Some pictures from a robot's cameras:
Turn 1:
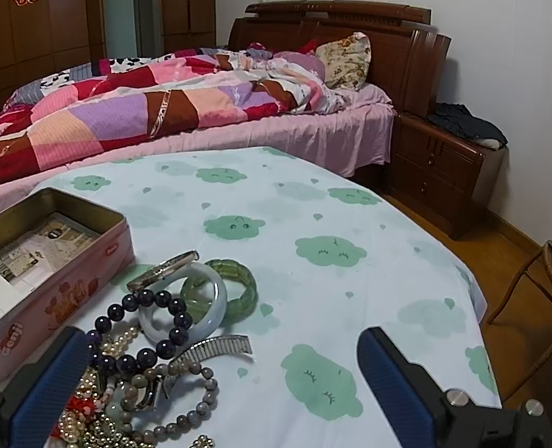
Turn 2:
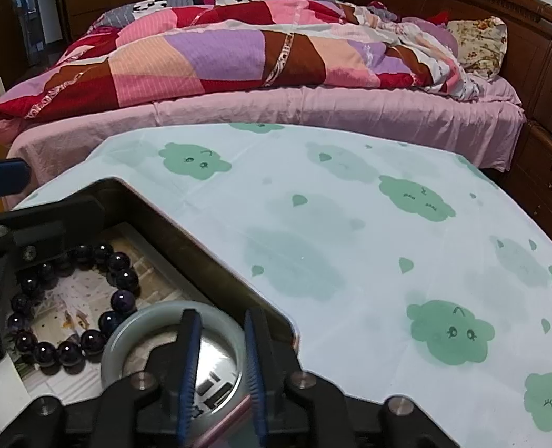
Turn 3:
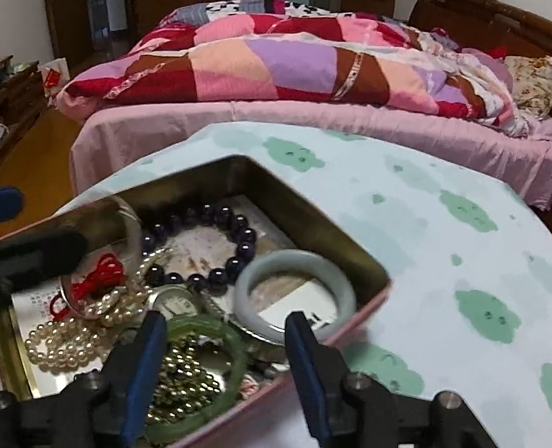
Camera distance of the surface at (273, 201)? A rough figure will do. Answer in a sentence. The camera sees the surface at (273, 201) at a depth of 9 inches.
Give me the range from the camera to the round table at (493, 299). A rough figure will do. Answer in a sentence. The distance from the camera to the round table at (493, 299) is 8 inches.
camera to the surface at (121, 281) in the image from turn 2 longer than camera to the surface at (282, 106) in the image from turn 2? no
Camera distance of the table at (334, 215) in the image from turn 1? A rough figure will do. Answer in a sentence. The table at (334, 215) in the image from turn 1 appears at a camera distance of 15 inches.
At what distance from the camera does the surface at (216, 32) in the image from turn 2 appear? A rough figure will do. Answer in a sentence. The distance from the camera to the surface at (216, 32) in the image from turn 2 is 30 inches.
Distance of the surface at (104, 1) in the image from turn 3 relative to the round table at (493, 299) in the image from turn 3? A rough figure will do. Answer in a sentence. The 3D distance between the round table at (493, 299) in the image from turn 3 and the surface at (104, 1) in the image from turn 3 comes to 191 inches.
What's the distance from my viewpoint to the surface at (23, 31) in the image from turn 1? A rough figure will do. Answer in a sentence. From the lens, the surface at (23, 31) in the image from turn 1 is about 75 inches away.
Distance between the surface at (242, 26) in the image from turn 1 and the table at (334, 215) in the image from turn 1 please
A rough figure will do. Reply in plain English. Straight-line distance, the surface at (242, 26) in the image from turn 1 to the table at (334, 215) in the image from turn 1: 110 inches.
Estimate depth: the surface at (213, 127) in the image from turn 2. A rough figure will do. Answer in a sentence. The estimated depth of the surface at (213, 127) in the image from turn 2 from the camera is 12 inches.
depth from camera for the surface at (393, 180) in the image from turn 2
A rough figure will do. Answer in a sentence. From where the picture was taken, the surface at (393, 180) in the image from turn 2 is about 11 inches away.
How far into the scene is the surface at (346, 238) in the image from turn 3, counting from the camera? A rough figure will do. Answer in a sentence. The camera is separated from the surface at (346, 238) in the image from turn 3 by 7 inches.
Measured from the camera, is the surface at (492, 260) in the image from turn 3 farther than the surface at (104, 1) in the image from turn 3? no
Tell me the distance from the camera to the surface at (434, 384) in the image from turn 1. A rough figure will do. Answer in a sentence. The surface at (434, 384) in the image from turn 1 sits 3 inches from the camera.
